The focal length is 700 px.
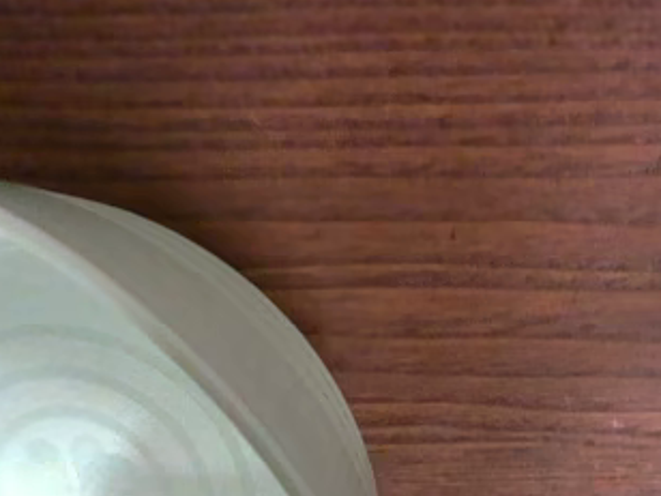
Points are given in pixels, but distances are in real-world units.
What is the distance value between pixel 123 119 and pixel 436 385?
2.46 inches

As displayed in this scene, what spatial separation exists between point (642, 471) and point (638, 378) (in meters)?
0.02

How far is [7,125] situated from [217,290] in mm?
40

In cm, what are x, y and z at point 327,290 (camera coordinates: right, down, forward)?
(0.0, 0.7, 10.9)

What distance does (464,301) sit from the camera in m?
0.11

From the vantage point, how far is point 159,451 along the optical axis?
0.376 feet

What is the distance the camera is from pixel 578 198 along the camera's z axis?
0.329ft

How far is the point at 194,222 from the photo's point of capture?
0.11 m

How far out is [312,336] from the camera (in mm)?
110

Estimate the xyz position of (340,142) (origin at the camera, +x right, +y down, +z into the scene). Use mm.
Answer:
(2, -15, 103)

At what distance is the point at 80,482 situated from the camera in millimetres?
119

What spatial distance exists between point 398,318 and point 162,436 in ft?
0.14

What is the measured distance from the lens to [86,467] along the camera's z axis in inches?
4.63

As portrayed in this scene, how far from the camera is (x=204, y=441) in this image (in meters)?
0.11

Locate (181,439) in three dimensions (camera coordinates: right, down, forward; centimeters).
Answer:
(-2.4, 3.1, 11.3)

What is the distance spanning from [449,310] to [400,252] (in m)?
0.01

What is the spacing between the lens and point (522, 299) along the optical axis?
10.5 cm
